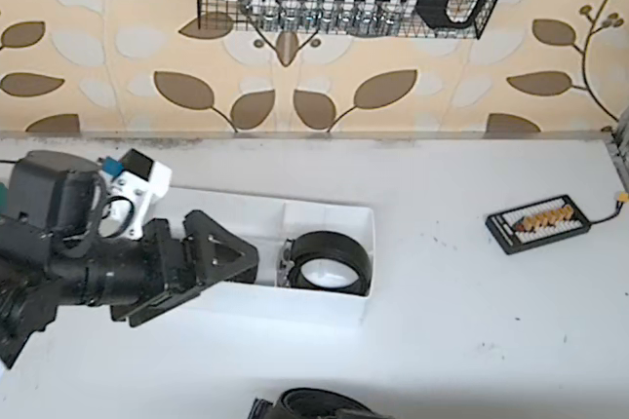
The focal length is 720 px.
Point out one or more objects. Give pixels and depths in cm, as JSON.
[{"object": "black parallel charging board", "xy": [544, 222], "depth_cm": 109.1}]
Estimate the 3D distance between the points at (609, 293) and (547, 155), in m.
0.278
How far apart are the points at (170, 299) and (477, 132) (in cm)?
84.7
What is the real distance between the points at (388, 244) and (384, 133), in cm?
23.0
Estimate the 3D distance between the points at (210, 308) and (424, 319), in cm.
34.5
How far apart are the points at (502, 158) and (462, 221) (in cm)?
15.6
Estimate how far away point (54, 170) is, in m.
0.514
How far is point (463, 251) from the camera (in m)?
1.085
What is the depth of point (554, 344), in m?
0.983
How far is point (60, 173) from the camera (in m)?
0.521
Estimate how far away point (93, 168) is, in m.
0.542
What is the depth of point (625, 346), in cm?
99.3
